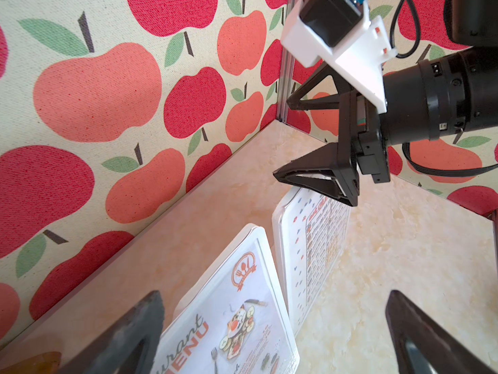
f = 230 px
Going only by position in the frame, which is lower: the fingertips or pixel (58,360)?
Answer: Pixel (58,360)
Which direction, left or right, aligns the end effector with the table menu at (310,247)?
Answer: Right
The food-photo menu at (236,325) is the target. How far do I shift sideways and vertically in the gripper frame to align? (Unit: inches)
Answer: Left: 1.4 inches, down: 4.7 inches
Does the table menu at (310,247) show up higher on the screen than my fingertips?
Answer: Yes
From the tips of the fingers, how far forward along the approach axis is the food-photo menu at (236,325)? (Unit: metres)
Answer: 0.062 metres
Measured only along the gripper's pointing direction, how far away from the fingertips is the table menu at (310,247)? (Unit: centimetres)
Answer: 17.0 centimetres
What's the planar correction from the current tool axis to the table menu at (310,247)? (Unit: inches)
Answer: Right: 1.9 inches, down: 5.4 inches
